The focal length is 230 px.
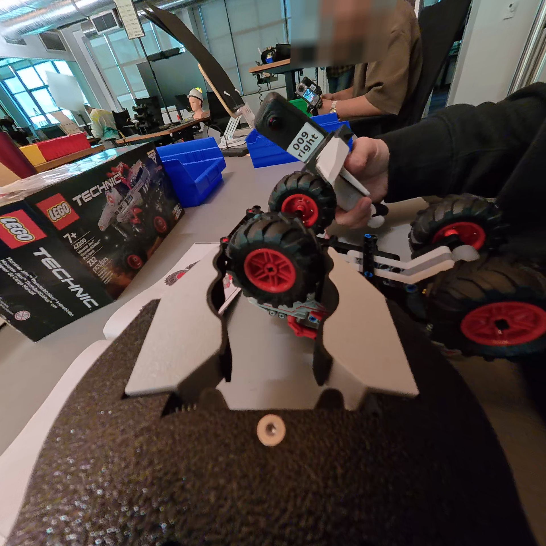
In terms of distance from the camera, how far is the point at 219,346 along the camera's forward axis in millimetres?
73

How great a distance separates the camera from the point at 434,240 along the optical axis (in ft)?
0.471

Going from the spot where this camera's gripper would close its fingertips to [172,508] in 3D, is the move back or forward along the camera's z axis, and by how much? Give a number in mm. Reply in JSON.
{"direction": "back", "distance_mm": 113}

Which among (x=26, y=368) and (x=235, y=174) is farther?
(x=235, y=174)

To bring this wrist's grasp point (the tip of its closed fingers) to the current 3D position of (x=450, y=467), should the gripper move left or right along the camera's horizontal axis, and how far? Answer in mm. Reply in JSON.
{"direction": "right", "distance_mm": 37}

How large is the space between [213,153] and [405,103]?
0.836 metres

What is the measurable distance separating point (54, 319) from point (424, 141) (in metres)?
0.482

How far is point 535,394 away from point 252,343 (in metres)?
0.198

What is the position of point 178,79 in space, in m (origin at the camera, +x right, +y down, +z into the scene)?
(-1.936, -3.980, 4.704)

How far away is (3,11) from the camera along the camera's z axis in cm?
409.9

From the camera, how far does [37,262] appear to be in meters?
0.238

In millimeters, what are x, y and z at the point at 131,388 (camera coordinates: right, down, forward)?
(-38, 31, 62)

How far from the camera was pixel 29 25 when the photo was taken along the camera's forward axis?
4538 millimetres

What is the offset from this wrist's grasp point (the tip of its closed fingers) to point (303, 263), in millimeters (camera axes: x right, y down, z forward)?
(15, 10, -35)

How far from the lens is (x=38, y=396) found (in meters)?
0.209

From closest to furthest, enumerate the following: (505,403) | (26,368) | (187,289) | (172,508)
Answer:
(172,508), (187,289), (505,403), (26,368)

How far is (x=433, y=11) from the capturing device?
897 mm

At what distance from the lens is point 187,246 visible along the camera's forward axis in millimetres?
378

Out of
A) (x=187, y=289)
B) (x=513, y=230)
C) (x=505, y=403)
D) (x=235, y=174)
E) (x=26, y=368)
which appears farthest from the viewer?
(x=235, y=174)

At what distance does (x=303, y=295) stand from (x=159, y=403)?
0.281 ft

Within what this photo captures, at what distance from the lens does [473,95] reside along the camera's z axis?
9.467ft

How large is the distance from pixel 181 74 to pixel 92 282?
6.271 meters

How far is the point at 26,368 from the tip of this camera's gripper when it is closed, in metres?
0.293

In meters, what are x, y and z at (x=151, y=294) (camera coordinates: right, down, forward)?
(-0.148, 0.026, 0.278)

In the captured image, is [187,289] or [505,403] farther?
[505,403]

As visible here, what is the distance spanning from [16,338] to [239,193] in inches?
17.08

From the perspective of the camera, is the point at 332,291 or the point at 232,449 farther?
the point at 332,291
